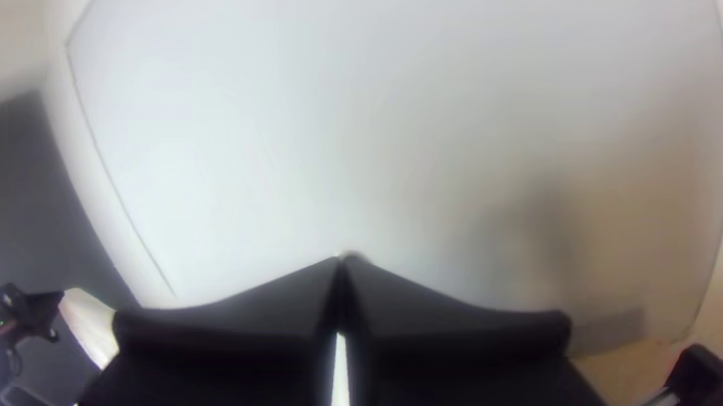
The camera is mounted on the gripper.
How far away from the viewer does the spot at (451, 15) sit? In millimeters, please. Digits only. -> 441
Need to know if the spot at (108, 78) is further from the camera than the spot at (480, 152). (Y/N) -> Y.
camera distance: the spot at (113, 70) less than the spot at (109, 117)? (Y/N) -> Y.
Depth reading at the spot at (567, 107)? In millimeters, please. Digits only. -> 448
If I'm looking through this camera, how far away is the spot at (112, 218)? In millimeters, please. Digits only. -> 1178
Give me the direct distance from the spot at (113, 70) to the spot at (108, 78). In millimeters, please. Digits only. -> 56
